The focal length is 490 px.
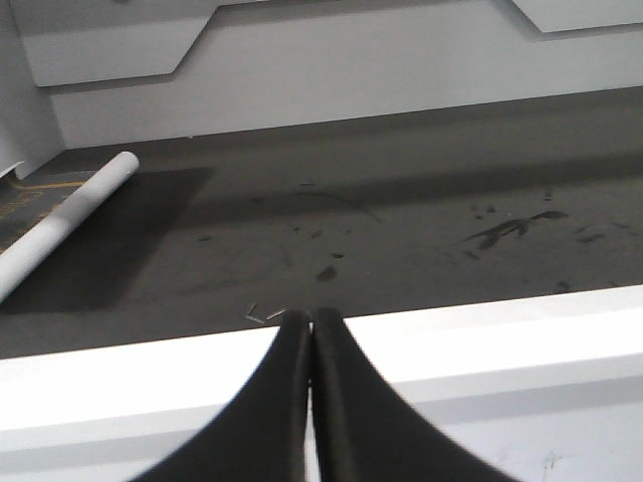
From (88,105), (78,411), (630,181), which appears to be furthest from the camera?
(88,105)

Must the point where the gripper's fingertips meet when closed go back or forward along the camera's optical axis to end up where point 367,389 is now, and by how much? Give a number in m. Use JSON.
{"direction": "back", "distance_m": 0.040}

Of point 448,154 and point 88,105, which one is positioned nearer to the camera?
point 448,154

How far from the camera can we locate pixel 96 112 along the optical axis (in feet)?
3.246

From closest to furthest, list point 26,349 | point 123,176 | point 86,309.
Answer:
point 26,349 → point 86,309 → point 123,176

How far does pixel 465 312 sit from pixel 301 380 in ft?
0.942

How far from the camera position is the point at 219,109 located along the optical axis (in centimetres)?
100.1

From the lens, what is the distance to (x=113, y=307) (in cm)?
43.5

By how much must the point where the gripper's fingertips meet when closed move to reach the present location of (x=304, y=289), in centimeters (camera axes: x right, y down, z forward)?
(-0.5, 3.2, 31.2)

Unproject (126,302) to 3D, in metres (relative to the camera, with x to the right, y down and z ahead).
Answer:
(-0.165, 0.074, 0.440)

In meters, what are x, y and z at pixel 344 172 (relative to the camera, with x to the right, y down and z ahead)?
(0.049, -0.069, 0.718)

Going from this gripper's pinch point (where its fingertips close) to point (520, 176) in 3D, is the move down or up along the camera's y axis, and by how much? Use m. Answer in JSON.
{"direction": "up", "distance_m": 0.086}

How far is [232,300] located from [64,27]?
0.740 m

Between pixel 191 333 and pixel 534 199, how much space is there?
408 millimetres

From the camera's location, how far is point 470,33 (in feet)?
3.172

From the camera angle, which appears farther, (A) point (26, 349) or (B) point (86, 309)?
(B) point (86, 309)

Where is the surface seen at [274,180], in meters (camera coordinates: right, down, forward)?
(-0.052, -0.057, 0.714)

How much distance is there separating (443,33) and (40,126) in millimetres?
791

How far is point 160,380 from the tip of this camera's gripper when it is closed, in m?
0.233

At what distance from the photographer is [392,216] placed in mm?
558

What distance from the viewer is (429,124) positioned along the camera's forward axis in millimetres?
921

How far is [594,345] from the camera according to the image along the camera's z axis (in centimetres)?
31.4

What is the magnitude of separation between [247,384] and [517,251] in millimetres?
427

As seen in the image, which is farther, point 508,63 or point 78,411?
point 508,63

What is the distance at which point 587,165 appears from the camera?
2.134 feet

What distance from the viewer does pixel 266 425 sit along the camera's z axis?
70mm

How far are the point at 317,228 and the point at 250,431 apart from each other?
0.480 m
